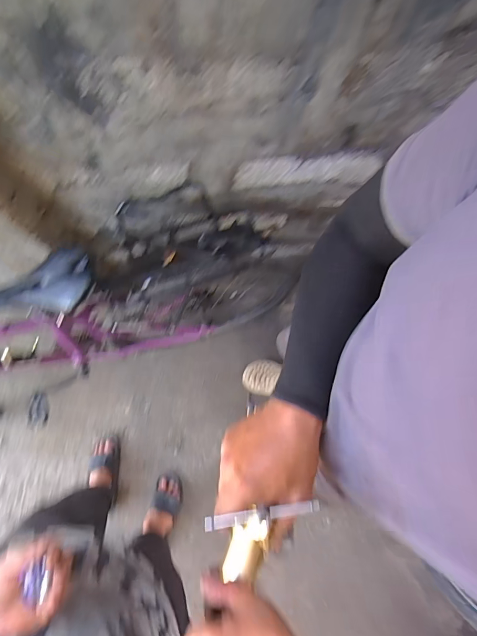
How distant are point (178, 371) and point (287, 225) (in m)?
0.834

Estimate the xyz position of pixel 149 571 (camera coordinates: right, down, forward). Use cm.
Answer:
(-15.5, 44.3, 61.1)

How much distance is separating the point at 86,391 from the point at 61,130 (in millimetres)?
1050

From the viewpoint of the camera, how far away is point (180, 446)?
139.9 cm

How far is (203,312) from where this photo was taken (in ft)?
3.738

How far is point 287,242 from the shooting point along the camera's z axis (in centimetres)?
103.2

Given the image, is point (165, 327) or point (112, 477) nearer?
point (165, 327)

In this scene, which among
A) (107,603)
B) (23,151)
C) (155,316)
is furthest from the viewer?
(155,316)

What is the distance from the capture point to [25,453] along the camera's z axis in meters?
1.412

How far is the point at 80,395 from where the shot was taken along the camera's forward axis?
1365 millimetres

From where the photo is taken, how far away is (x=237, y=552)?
37.5 centimetres

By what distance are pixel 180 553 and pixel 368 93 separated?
146.8 centimetres

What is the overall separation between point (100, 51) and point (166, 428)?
126.9cm

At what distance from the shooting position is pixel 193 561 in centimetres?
127.0

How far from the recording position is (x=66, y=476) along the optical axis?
1393 mm

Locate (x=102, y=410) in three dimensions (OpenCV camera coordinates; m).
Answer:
(-0.547, 0.373, 1.408)

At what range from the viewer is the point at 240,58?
454mm

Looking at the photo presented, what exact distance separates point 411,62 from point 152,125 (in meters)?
0.381

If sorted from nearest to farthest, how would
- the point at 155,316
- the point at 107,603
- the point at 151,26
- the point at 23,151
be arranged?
the point at 151,26 < the point at 107,603 < the point at 23,151 < the point at 155,316

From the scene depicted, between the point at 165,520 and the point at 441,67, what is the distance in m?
1.466

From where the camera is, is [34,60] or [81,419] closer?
[34,60]

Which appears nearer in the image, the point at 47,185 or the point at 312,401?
the point at 312,401

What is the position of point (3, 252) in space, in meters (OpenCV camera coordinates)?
(-0.573, -0.160, 0.855)
